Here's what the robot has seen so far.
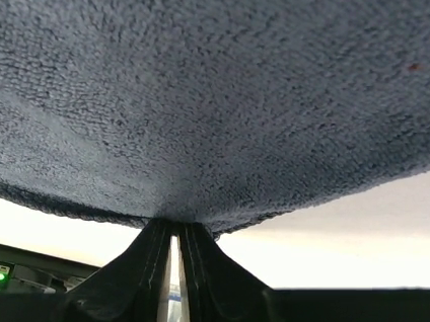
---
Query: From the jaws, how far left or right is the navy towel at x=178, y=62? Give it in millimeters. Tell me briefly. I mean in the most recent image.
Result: Roughly 3 millimetres right for the navy towel at x=178, y=62.
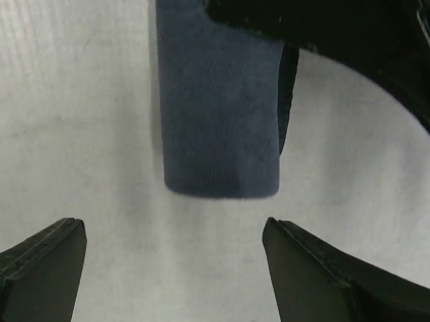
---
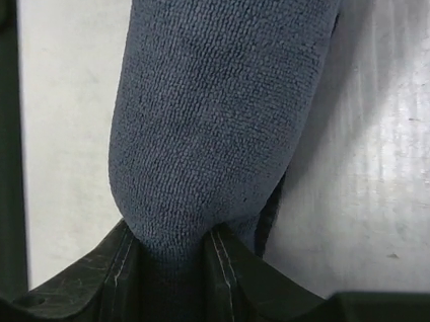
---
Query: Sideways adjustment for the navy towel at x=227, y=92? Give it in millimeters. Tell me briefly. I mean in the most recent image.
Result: Roughly 17 millimetres right for the navy towel at x=227, y=92.
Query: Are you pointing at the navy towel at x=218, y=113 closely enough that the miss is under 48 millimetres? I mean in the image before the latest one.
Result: yes
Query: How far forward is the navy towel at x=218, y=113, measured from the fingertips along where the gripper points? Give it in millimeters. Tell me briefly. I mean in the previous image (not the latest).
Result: 68 millimetres or so.
